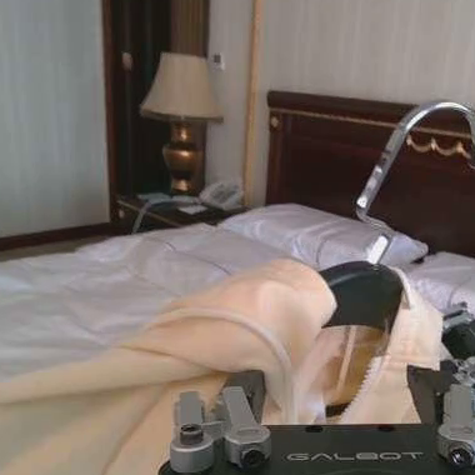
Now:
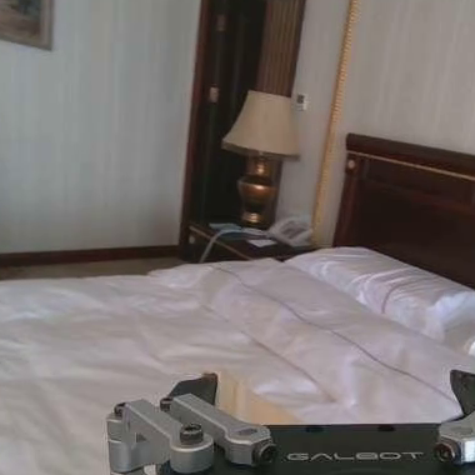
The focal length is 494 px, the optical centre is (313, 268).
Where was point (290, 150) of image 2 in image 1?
[212, 112]
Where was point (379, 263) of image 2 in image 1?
[310, 217]
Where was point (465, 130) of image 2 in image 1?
[381, 78]
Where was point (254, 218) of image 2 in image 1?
[183, 185]
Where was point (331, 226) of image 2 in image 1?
[262, 186]
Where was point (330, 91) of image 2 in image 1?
[246, 48]
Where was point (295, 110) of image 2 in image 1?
[213, 71]
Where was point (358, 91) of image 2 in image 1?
[274, 46]
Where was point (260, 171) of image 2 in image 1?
[184, 137]
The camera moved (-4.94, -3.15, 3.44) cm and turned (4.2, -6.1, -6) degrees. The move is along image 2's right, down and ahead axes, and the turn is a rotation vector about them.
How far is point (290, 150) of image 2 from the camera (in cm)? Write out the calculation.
Same point in image 1: (212, 112)
Lens distortion: small
With the camera's turn undone = (212, 112) rotated by (-4.2, 6.1, 6) degrees = (282, 146)
Shift in x = 282 - 290 = -8 px, too small to triangulate
Estimated depth ≈ 263.2 cm
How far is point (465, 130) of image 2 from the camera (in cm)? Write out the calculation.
Same point in image 1: (381, 78)
Lens distortion: small
With the camera's turn undone = (381, 78) rotated by (-4.2, 6.1, 6) degrees = (451, 126)
Shift in x = 451 - 465 = -14 px
Pixels from centre = 451 - 313 = 138 px
Depth = (focal length · move right - pixels from centre · move ahead) / shift = (494 · (-4.94) - 138 · 3.44) / (-14) = (-2440.36 - 474.72) / (-14) = -2915.08 / (-14) = 208.2 cm
